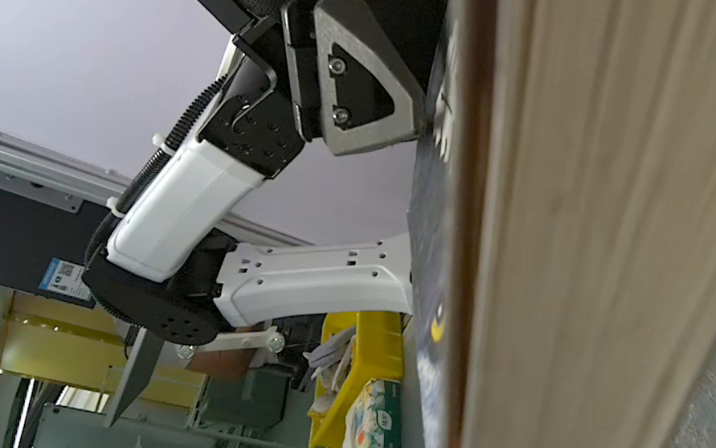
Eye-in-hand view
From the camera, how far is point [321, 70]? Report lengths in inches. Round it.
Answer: 10 in.
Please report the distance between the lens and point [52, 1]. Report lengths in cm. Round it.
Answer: 73 cm.
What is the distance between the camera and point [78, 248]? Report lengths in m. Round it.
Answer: 0.99 m.
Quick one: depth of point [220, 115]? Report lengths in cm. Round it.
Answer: 39 cm.
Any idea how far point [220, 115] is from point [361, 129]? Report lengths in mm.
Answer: 168 mm.
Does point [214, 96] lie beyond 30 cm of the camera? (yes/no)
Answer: Yes.
